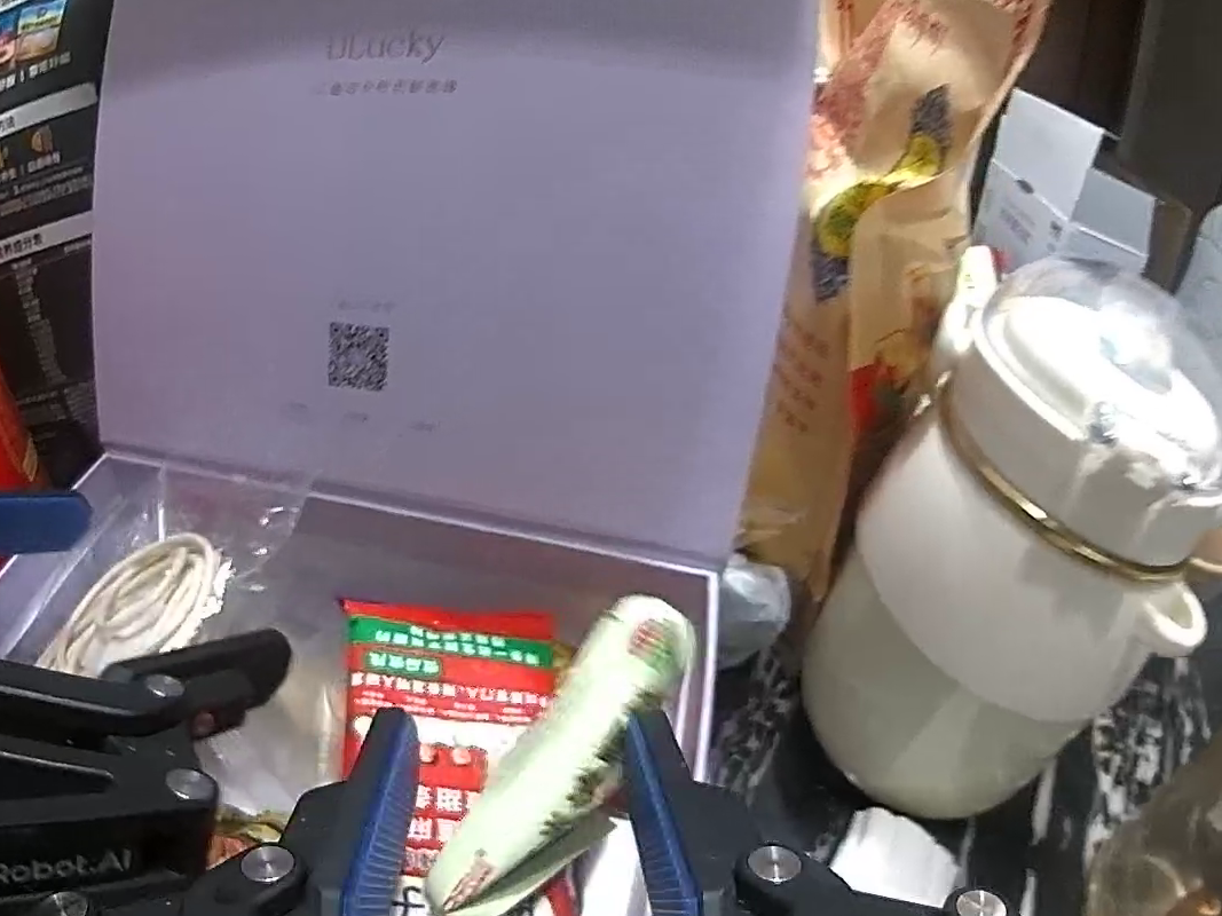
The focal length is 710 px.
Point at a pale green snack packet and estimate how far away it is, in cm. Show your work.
Position in the image: (562, 756)
Endpoints: (518, 740), (606, 802)
Size in pixels = √((606 − 518)² + (802 − 740)²) = 108 px
True size ≈ 1.9 cm
Depth = focal length × true size / size in pixels = 710 × 1.9 / 108 = 12.5 cm
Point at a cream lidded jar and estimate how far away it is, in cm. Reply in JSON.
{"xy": [1027, 585], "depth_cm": 12.5}
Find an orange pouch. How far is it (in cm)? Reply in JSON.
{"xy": [891, 242], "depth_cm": 14.0}
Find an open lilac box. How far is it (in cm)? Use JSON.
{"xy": [695, 585], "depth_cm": 19.3}
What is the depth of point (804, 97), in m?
0.137
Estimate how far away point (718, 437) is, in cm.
17.7
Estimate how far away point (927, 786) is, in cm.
17.3
